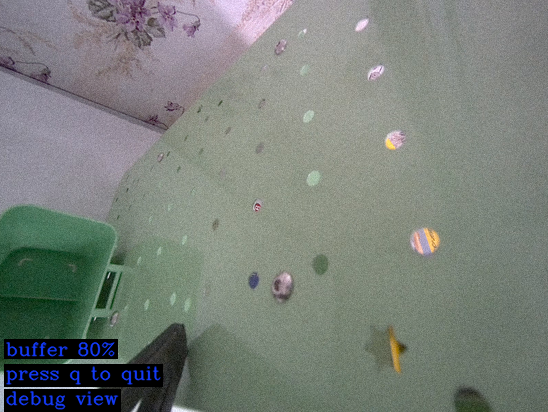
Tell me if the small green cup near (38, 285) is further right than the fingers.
No

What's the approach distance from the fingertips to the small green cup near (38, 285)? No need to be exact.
Roughly 10 centimetres ahead of the tips.

